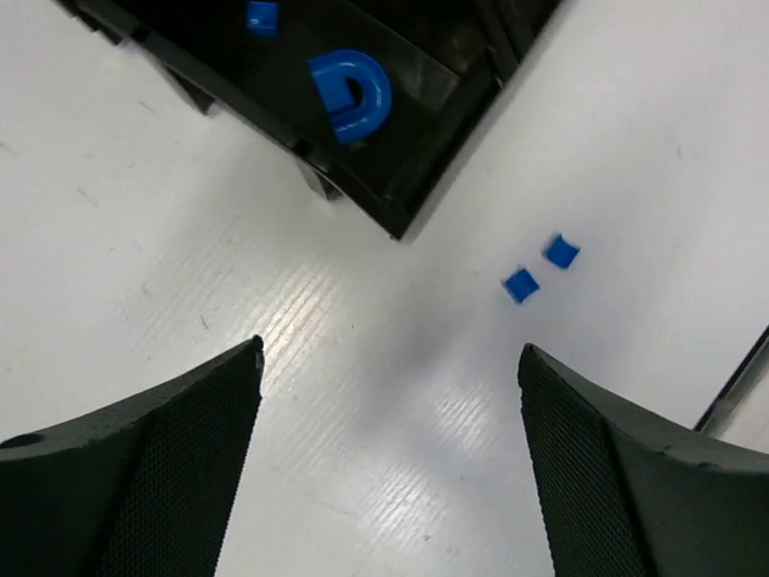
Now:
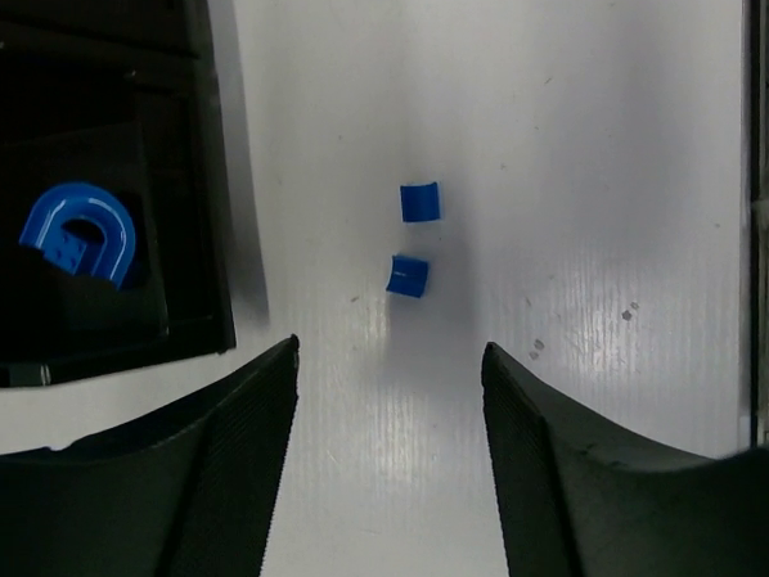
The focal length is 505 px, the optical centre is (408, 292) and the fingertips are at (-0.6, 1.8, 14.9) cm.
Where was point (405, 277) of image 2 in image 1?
[518, 284]
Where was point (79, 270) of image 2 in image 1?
[332, 111]
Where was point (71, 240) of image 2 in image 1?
[346, 92]
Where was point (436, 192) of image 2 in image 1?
[575, 254]
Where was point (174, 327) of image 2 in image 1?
[392, 199]
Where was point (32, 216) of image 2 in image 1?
[330, 56]
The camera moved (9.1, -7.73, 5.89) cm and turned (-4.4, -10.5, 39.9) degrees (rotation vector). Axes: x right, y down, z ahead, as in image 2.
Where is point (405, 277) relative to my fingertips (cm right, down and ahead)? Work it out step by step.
Same point in image 1: (518, 284)
Lens distortion: small
Without the rotation = (518, 284) rotated by (4.4, 10.5, -39.9) degrees = (567, 141)
Shift in x = 567 - 405 = 162 px
Pixels from centre = 567 - 408 = 159 px
Depth = (focal length * move right - pixels from centre * move ahead) / shift = (505 * 9.1 - 159 * 5.89) / 162 = (4595.5 - 936.51) / 162 = 3658.99 / 162 = 22.6 cm
Right of the camera = (x - centre x) * depth / focal length = (405 - 408) * 22.6 / 505 = -0.1 cm
Down from the camera = (y - centre y) * depth / focal length = (277 - 292) * 22.6 / 505 = -0.7 cm
Offset = (right, down, depth) - fingertips = (-0.1, -0.7, 22.6) - (-0.6, 1.8, 14.9) = (0.5, -2.5, 7.7) cm
Between the fingers? no
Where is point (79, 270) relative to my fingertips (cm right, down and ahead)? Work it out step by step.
Same point in image 1: (332, 111)
Lens distortion: small
Without the rotation = (332, 111) rotated by (4.4, 10.5, -39.9) degrees = (307, 136)
Shift in x = 307 - 79 = 228 px
Pixels from centre = 307 - 408 = -101 px
Depth = (focal length * move right - pixels from centre * move ahead) / shift = (505 * 9.1 - (-101) * 5.89) / 228 = (4595.5 - (-594.89)) / 228 = 5190.39 / 228 = 22.8 cm
Right of the camera ~ -15.1 cm
Down from the camera ~ -1.0 cm
Offset = (right, down, depth) - fingertips = (-15.1, -1.0, 22.8) - (-0.6, 1.8, 14.9) = (-14.5, -2.8, 7.9) cm
Between the fingers? no
